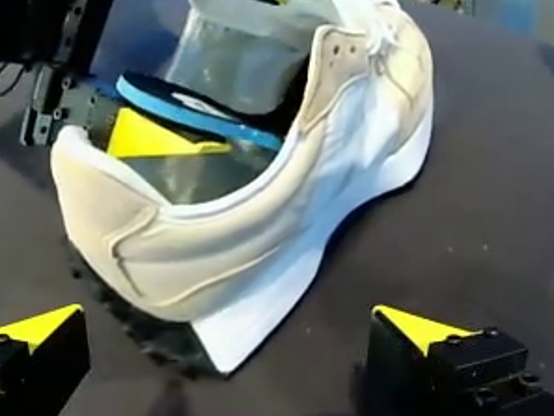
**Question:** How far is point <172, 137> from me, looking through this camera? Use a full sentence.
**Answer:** The distance from the camera to point <172, 137> comes out to 13.3 centimetres.

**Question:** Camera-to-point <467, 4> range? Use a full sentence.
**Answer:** The distance from the camera to point <467, 4> comes out to 68.2 centimetres.

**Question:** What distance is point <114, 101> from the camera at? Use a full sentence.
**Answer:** In this image, the depth of point <114, 101> is roughly 14.4 centimetres.

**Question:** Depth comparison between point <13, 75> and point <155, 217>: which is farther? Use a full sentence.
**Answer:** Of point <13, 75> and point <155, 217>, the one sitting further away is point <13, 75>.

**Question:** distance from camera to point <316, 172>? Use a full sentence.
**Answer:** From the viewpoint of this photo, point <316, 172> is 15.7 centimetres away.

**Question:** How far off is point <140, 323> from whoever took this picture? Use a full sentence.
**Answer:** The distance from the camera to point <140, 323> is 20.5 centimetres.

